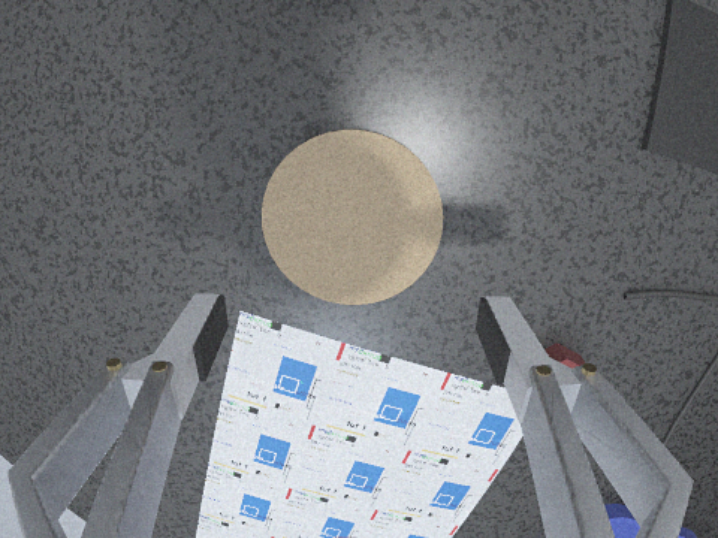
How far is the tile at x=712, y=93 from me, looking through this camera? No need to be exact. Close to 218 mm.
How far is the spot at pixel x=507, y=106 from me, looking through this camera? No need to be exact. I'd say 238 mm.
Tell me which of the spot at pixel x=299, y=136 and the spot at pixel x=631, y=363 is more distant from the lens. That would be the spot at pixel x=631, y=363.
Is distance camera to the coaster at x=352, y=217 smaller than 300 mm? yes
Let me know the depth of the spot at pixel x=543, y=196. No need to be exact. Estimated at 254 mm.
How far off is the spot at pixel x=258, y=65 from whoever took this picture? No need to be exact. Somewhere near 235 mm.
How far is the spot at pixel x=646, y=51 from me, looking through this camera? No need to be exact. It's roughly 220 mm from the lens.
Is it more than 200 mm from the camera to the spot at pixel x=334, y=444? yes
